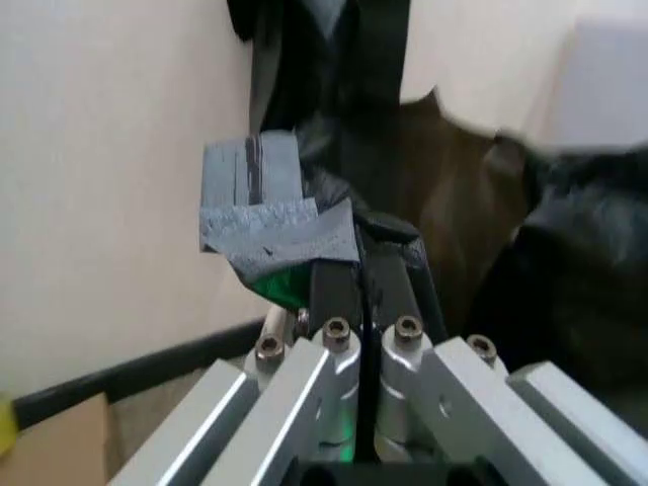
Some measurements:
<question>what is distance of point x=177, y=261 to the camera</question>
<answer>47.6 centimeters</answer>
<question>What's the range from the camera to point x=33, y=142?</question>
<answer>36.5 centimeters</answer>
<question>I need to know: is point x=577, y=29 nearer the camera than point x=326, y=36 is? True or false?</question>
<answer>False</answer>
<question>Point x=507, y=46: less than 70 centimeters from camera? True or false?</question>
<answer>True</answer>
